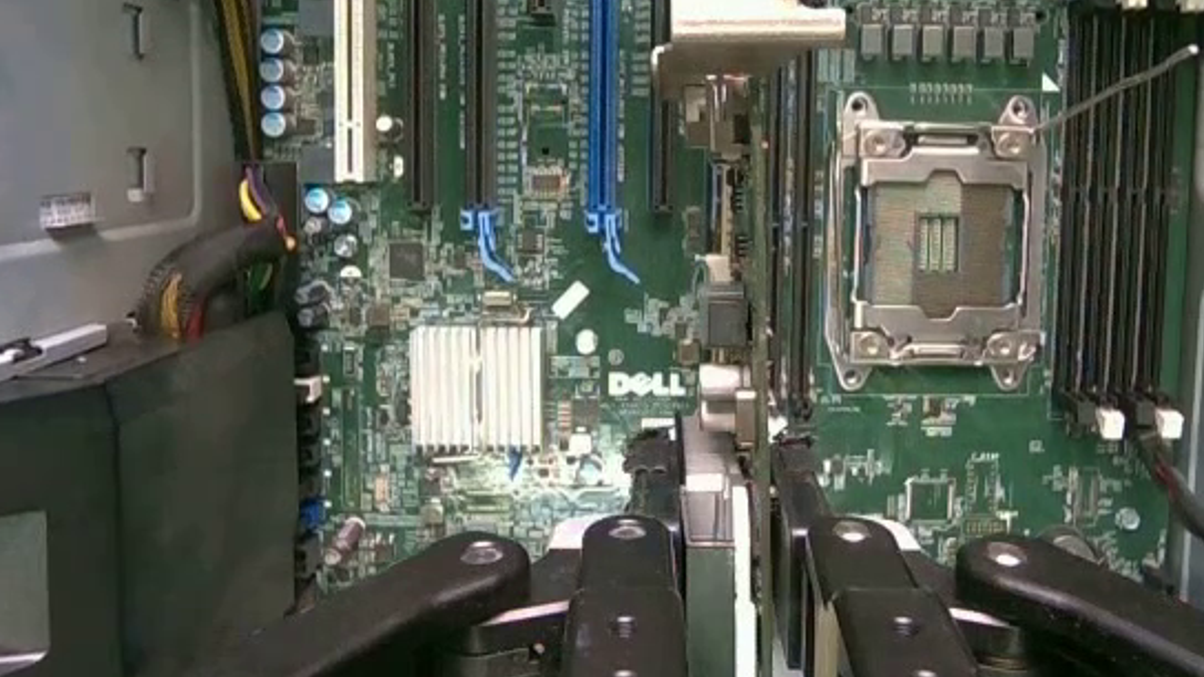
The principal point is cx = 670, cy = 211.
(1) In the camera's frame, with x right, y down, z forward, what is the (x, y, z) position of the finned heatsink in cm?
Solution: (-6.4, 5.8, 29.3)
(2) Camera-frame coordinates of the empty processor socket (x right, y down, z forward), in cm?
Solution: (9.1, 0.9, 29.7)
